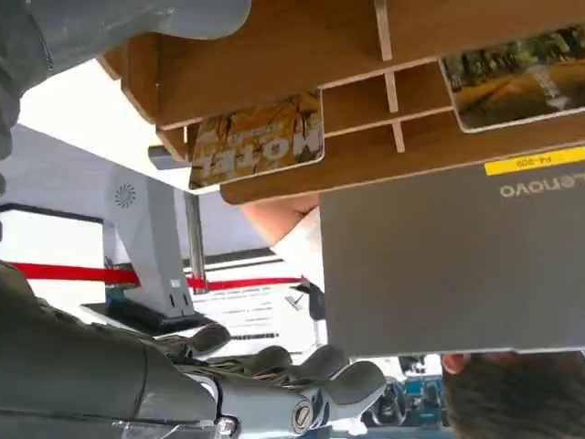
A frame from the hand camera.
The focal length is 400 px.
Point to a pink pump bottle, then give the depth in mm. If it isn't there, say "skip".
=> skip
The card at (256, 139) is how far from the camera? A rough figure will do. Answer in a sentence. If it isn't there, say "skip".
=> The card at (256, 139) sits about 152 millimeters away.
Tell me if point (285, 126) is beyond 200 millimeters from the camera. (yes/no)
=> no
